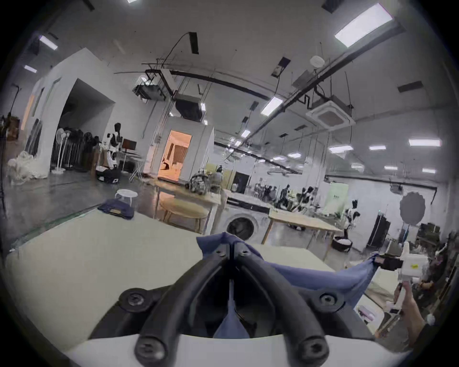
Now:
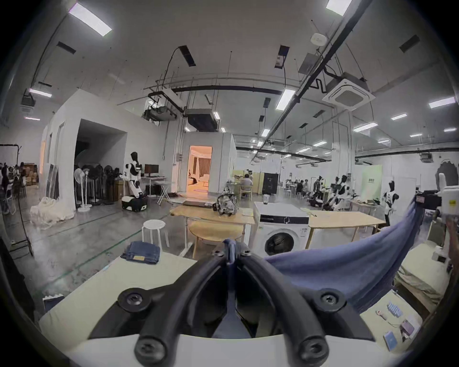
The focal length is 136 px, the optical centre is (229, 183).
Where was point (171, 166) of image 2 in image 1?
[148, 146]
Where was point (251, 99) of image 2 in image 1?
[240, 99]
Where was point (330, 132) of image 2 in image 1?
[306, 146]
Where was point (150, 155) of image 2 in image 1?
[130, 130]
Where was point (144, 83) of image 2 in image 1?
[144, 58]
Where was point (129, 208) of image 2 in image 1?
[101, 178]
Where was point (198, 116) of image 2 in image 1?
[186, 102]
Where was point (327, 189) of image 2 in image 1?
[292, 197]
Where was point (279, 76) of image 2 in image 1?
[272, 84]
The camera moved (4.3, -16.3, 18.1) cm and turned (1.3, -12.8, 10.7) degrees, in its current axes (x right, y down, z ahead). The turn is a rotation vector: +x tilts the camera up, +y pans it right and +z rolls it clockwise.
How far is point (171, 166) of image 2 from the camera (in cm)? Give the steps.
In image 1: (148, 146)
Lens distortion: too large to triangulate
Depth by eye ≈ 568.8 cm
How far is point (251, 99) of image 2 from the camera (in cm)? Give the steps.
In image 1: (240, 99)
Lens distortion: too large to triangulate
Depth by eye ≈ 641.1 cm
